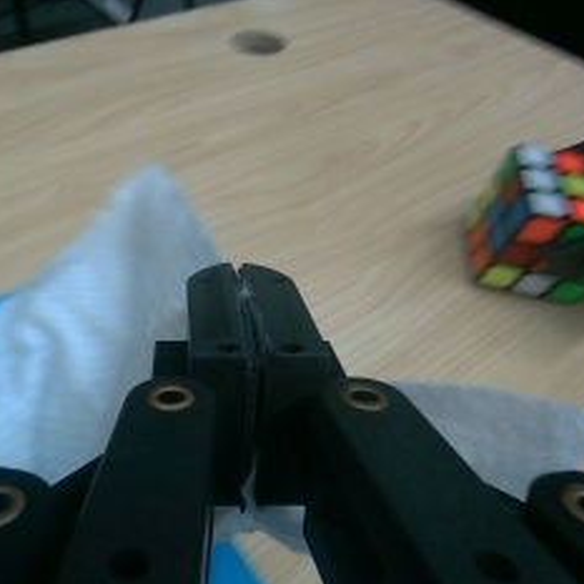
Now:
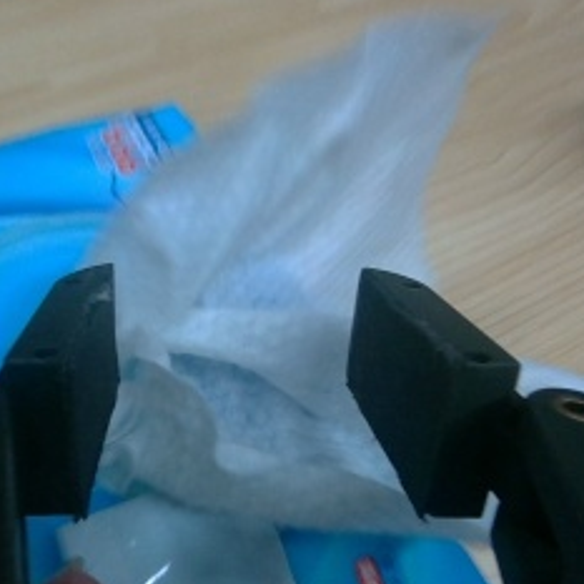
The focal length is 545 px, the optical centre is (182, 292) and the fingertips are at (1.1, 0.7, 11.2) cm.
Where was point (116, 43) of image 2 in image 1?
[15, 193]
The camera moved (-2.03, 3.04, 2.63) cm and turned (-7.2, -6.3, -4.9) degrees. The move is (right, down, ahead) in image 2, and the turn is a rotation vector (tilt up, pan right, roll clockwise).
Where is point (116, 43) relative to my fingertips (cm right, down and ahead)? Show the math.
Match in image 1: (15, 193)
Lens distortion: small
Without the rotation = (15, 193) rotated by (7.2, 6.3, 4.9) degrees = (86, 112)
Parallax in y = 112 - 43 = 69 px
Pixels from centre = 112 - 292 = -180 px
Depth = (focal length * move down - pixels from centre * move ahead) / parallax = (545 * 3.04 - (-180) * 2.63) / 69 = (1656.8 - (-473.4)) / 69 = 2130.2 / 69 = 30.9 cm
Right of the camera = (x - centre x) * depth / focal length = (116 - 182) * 30.9 / 545 = -3.7 cm
Down from the camera = (y - centre y) * depth / focal length = (43 - 292) * 30.9 / 545 = -14.1 cm
Offset = (right, down, depth) - fingertips = (-3.7, -14.1, 30.9) - (1.1, 0.7, 11.2) = (-4.8, -14.8, 19.7) cm
Is that point where the fingertips would close? no
